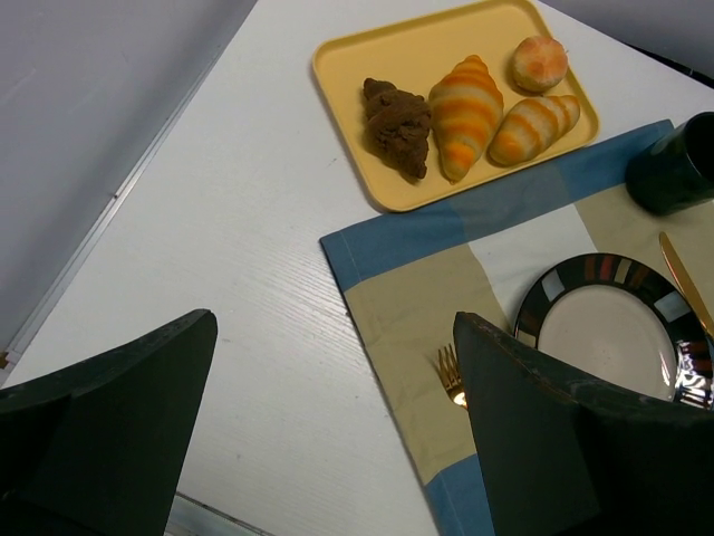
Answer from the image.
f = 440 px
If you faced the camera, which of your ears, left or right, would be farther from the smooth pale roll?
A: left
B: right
B
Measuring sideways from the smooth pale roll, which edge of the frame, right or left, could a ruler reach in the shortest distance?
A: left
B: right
B
